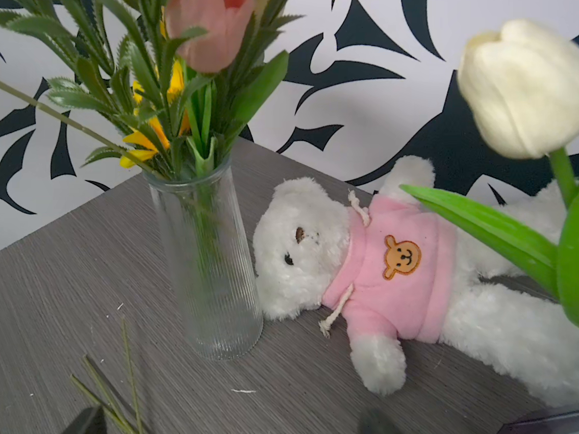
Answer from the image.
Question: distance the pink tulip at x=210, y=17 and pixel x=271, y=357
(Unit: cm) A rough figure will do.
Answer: They're about 29 cm apart.

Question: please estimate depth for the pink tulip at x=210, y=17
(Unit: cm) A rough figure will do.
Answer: Approximately 14 cm.

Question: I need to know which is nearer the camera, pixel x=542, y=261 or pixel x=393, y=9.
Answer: Looks like pixel x=542, y=261.

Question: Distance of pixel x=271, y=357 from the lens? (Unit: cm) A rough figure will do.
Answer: Roughly 34 cm from the viewpoint.

